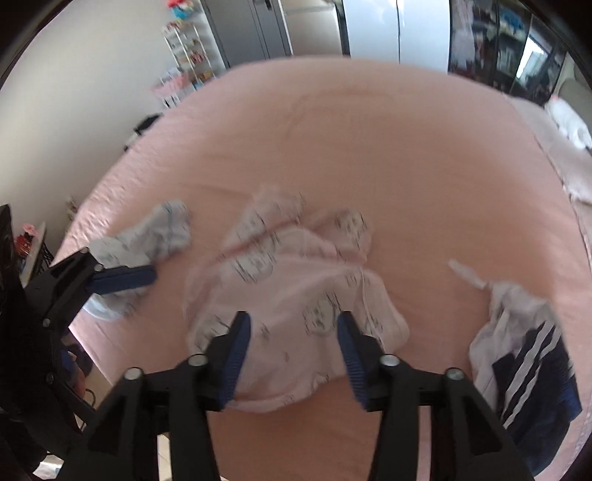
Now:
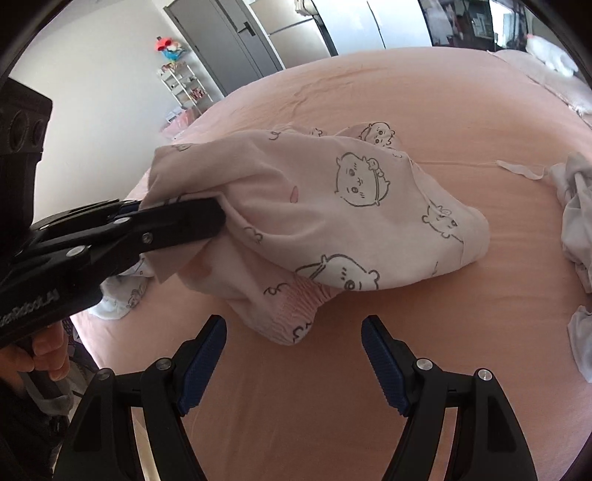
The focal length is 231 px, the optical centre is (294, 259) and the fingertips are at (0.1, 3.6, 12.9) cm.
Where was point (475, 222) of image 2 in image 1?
[398, 333]
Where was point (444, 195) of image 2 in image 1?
[383, 308]
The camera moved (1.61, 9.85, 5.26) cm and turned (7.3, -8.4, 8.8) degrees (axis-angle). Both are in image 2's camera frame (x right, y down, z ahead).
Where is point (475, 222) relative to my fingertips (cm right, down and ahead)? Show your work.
Match in image 1: (398, 333)
Lens distortion: too large to triangulate
Depth ≈ 12.0 cm
Right of the camera ≈ 12.3 cm
Down from the camera ≈ -2.5 cm
Offset = (right, down, depth) - fingertips = (12.3, -2.5, 12.0) - (0.1, 3.6, 12.9) = (12.2, -6.1, -0.9) cm
Between the fingers? no
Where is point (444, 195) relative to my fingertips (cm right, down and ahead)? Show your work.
Match in image 1: (383, 308)
Lens distortion: too large to triangulate
Depth ≈ 14.1 cm
Right of the camera ≈ 11.1 cm
Down from the camera ≈ -4.7 cm
Offset = (right, down, depth) - fingertips = (11.1, -4.7, 14.1) - (0.1, 3.6, 12.9) = (11.0, -8.3, 1.2) cm
Between the fingers? no
